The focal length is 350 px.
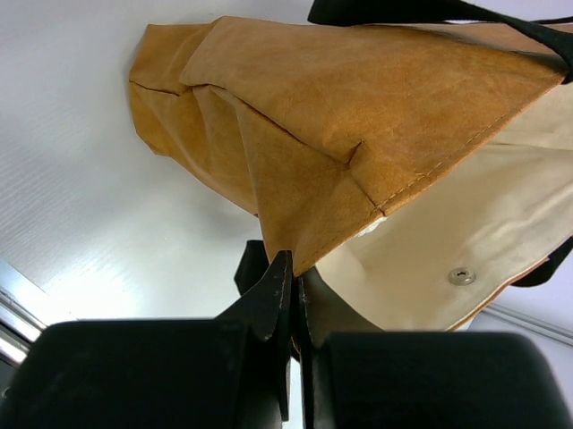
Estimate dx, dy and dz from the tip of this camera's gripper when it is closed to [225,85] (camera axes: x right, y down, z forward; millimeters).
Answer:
(-32, -81, 16)

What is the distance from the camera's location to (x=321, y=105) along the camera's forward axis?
12.7 centimetres

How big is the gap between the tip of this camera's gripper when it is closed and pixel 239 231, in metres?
0.245

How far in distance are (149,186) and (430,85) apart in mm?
258

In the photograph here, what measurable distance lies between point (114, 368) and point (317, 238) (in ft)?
0.285

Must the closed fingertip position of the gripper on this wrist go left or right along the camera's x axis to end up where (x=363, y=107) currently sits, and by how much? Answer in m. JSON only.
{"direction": "right", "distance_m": 0.025}

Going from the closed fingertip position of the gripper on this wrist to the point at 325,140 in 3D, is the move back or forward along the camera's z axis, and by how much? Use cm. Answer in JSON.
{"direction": "back", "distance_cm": 2.8}

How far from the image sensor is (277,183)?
0.138 metres

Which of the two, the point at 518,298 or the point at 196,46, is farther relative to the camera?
the point at 518,298

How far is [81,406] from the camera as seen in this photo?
30 millimetres

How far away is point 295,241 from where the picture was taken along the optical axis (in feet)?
0.416

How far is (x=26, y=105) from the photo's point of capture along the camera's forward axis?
24.4cm

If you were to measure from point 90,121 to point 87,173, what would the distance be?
0.137 feet

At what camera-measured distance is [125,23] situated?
0.273 meters

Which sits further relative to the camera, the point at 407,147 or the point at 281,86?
the point at 281,86

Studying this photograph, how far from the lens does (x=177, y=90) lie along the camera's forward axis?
0.224 meters

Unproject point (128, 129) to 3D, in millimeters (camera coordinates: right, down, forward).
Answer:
(-136, -72, 291)

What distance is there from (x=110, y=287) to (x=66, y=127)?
0.139 m

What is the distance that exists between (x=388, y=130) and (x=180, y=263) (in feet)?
0.929

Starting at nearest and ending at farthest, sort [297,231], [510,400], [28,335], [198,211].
[510,400] → [297,231] → [28,335] → [198,211]

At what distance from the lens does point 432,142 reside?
0.111 metres

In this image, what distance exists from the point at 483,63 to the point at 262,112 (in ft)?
0.276

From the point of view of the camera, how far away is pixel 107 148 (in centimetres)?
28.4

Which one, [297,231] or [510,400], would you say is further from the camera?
[297,231]

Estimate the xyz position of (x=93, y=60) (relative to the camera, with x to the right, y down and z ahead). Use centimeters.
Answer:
(-15.1, -11.8, 26.4)

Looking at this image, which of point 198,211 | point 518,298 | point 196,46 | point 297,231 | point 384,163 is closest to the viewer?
point 384,163

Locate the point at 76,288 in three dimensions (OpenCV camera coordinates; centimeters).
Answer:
(-18.0, 6.1, 29.0)
